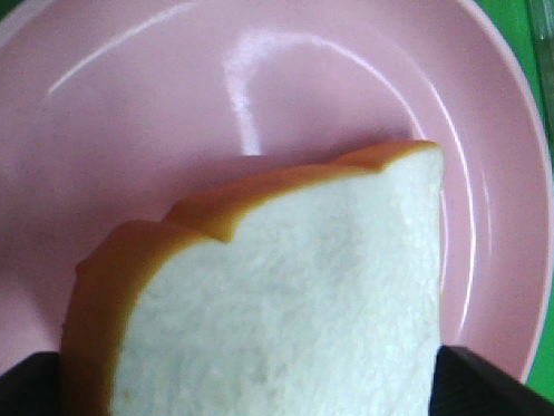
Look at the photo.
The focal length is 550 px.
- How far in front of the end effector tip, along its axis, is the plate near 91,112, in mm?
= 43
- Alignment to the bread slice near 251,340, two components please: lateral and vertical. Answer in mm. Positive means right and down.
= [+1, -9]
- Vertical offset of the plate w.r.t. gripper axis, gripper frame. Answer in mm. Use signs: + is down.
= -54
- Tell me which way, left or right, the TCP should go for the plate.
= left
